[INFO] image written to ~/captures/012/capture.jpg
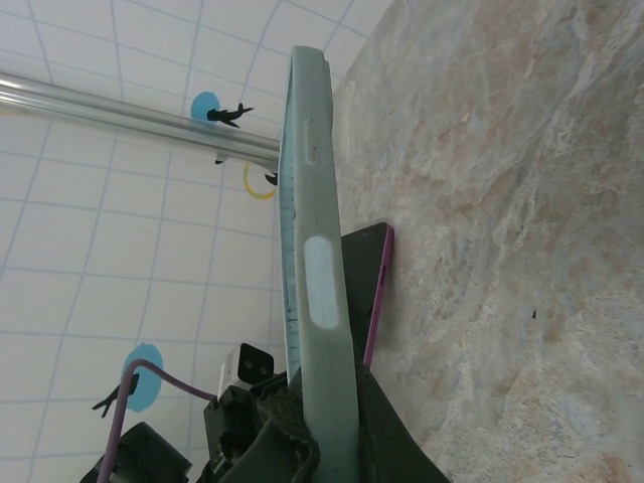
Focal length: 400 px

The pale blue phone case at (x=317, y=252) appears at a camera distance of 8 centimetres.
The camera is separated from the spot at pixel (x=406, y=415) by 29 centimetres.
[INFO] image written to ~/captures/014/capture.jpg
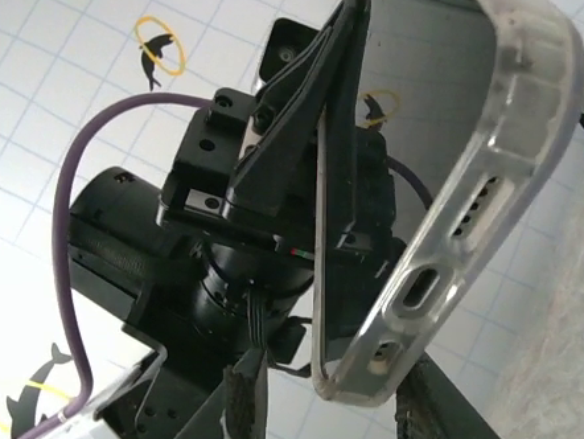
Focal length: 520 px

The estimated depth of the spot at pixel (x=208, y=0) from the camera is 83 centimetres.
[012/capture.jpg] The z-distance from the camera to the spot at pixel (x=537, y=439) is 19 centimetres.
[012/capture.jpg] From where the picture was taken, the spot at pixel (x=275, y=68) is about 53 centimetres away.
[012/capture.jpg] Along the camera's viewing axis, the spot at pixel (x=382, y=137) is 39 centimetres out.
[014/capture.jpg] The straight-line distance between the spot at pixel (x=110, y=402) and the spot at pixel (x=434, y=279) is 27 centimetres.
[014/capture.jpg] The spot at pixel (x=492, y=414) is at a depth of 66 centimetres.
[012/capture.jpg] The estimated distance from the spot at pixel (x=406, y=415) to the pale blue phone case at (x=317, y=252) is 25 centimetres.
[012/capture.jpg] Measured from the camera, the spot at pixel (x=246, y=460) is 6 centimetres away.
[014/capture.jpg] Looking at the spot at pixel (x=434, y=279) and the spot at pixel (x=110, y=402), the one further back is the spot at pixel (x=110, y=402).
